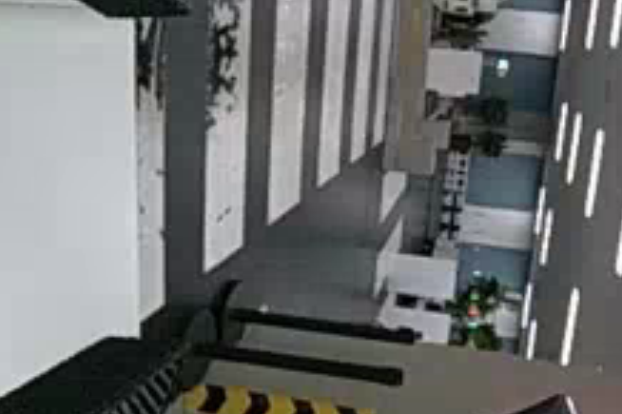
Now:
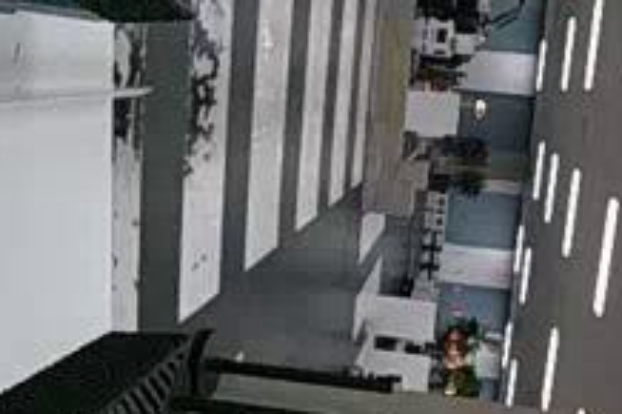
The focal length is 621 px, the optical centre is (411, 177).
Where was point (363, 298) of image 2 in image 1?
[385, 256]
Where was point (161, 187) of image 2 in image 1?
[184, 140]
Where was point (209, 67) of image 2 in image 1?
[230, 17]
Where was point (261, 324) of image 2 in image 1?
[284, 277]
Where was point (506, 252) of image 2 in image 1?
[527, 213]
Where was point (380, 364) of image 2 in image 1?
[401, 320]
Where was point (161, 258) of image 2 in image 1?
[185, 208]
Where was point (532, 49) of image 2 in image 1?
[555, 7]
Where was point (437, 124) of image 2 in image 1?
[459, 82]
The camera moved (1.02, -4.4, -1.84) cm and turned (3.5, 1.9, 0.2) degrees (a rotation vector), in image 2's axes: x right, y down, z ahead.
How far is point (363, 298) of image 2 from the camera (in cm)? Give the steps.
In image 1: (385, 256)
Lens distortion: small
With the camera's turn undone = (385, 256) rotated by (-3.5, -1.9, -0.2) degrees = (364, 295)
Disparity in y = 295 - 298 = -3 px, too small to triangulate
Depth by eye: about 743.5 cm
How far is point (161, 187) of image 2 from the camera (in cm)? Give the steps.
In image 1: (184, 140)
Lens distortion: small
With the camera's turn undone = (184, 140) rotated by (-3.5, -1.9, -0.2) degrees = (161, 179)
Disparity in y = 179 - 187 = -8 px, too small to triangulate
Depth by eye: about 230.7 cm
